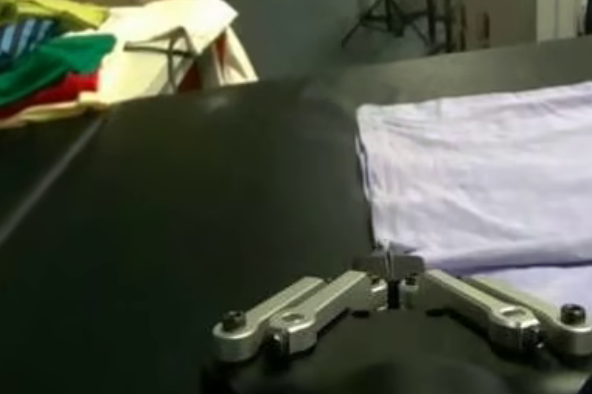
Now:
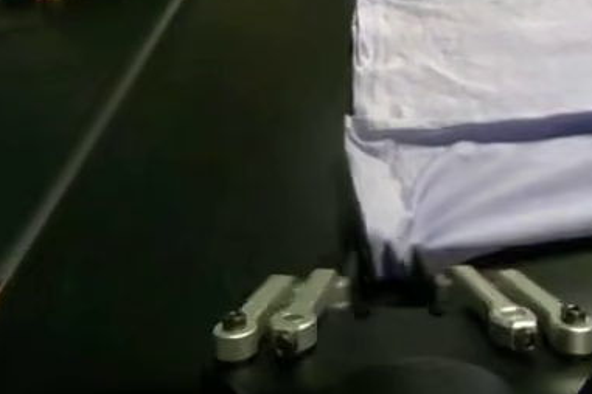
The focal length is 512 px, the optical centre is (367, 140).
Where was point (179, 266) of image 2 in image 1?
out of view
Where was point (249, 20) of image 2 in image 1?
[136, 216]
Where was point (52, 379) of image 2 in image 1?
out of view
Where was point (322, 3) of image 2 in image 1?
[236, 196]
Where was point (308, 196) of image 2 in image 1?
out of view
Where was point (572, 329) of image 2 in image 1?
on the gripper
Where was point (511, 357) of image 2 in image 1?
on the gripper
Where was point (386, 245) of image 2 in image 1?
out of view
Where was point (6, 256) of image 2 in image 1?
out of view
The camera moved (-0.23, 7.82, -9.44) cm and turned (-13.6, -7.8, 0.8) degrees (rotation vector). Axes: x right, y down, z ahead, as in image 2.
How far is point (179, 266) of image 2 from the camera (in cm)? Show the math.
In image 1: out of view, so can't triangulate
Depth by eye ≈ 26.0 cm
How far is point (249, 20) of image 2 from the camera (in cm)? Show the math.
In image 1: (136, 216)
Lens distortion: small
Without the rotation = (136, 216) rotated by (13.6, 7.8, -0.8) degrees = (217, 95)
Disparity in y = 95 - 20 = 75 px
Pixels from centre = 95 - 140 = -45 px
Depth = (focal length * move down - pixels from centre * move ahead) / disparity = (512 * 7.82 - (-45) * (-9.44)) / 75 = (4003.84 - 424.8) / 75 = 3579.04 / 75 = 47.7 cm
